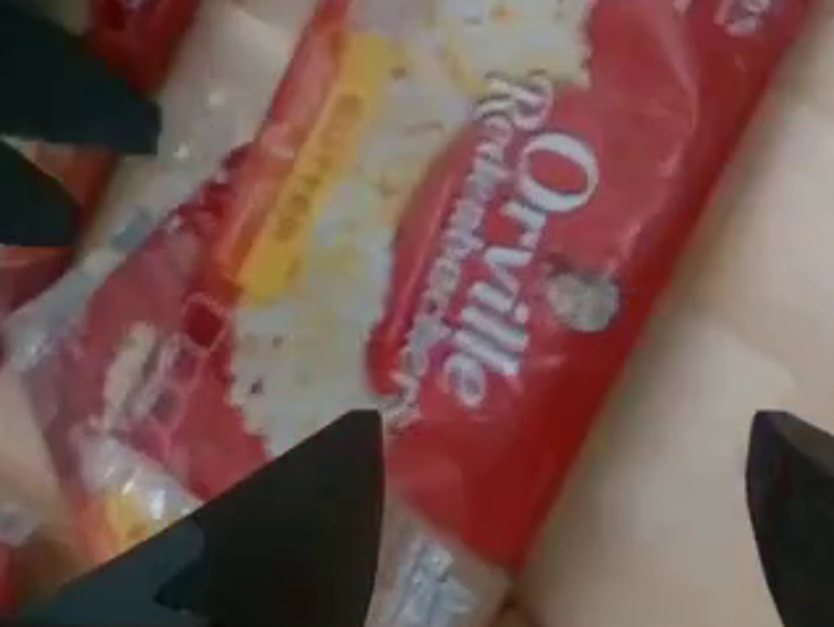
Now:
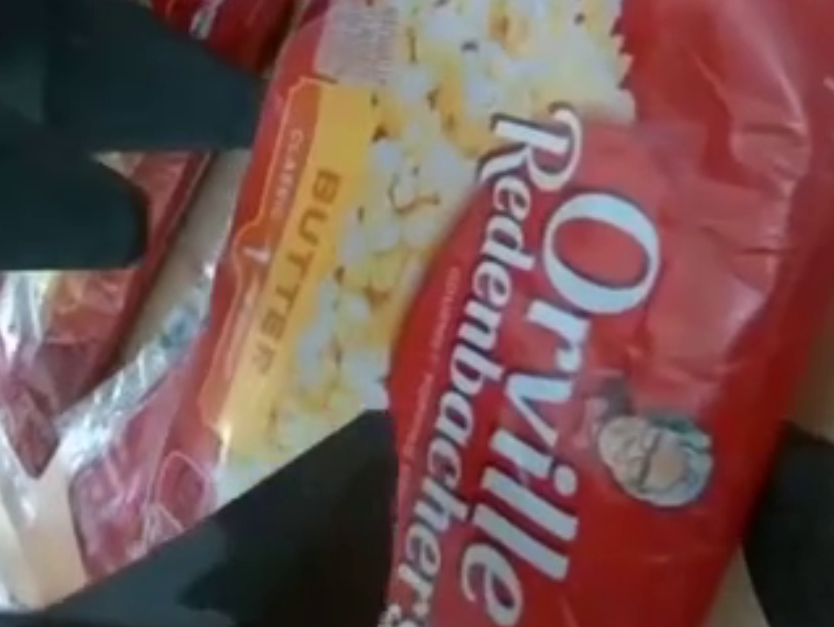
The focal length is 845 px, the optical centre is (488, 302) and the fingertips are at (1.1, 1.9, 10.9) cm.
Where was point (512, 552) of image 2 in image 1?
[480, 358]
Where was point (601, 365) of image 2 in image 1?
[551, 244]
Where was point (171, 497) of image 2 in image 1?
[191, 329]
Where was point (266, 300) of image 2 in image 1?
[289, 186]
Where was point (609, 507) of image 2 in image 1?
[549, 331]
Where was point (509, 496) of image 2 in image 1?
[480, 324]
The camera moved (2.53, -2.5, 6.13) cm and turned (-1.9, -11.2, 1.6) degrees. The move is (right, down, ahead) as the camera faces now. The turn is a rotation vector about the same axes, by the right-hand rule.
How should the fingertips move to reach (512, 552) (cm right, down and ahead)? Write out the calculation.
In image 1: (480, 358)
Lens distortion: small
Without the rotation = (480, 358) rotated by (1.9, 11.2, -1.6) degrees = (648, 328)
Disparity in y = 328 - 552 = -224 px
Pixels from centre = 328 - 302 = 26 px
Depth = (focal length * move down - pixels from centre * move ahead) / disparity = (845 * (-2.5) - 26 * 6.13) / (-224) = (-2112.5 - 159.38) / (-224) = -2271.88 / (-224) = 10.1 cm
Right of the camera = (x - centre x) * depth / focal length = (512 - 488) * 10.1 / 845 = 0.3 cm
Down from the camera = (y - centre y) * depth / focal length = (552 - 302) * 10.1 / 845 = 3.0 cm
Offset = (right, down, depth) - fingertips = (0.3, 3.0, 10.1) - (1.1, 1.9, 10.9) = (-0.8, 1.1, -0.8) cm
Between the fingers? yes
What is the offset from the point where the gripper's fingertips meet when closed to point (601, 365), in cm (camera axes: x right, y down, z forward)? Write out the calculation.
In image 1: (551, 244)
Lens distortion: small
Without the rotation = (551, 244) rotated by (1.9, 11.2, -1.6) degrees = (720, 209)
Disparity in y = 209 - 365 = -156 px
Pixels from centre = 209 - 302 = -93 px
Depth = (focal length * move down - pixels from centre * move ahead) / disparity = (845 * (-2.5) - (-93) * 6.13) / (-156) = (-2112.5 - (-570.09)) / (-156) = -1542.41 / (-156) = 9.9 cm
Right of the camera = (x - centre x) * depth / focal length = (601 - 488) * 9.9 / 845 = 1.3 cm
Down from the camera = (y - centre y) * depth / focal length = (365 - 302) * 9.9 / 845 = 0.7 cm
Offset = (right, down, depth) - fingertips = (1.3, 0.7, 9.9) - (1.1, 1.9, 10.9) = (0.2, -1.2, -1.0) cm
Between the fingers? maybe
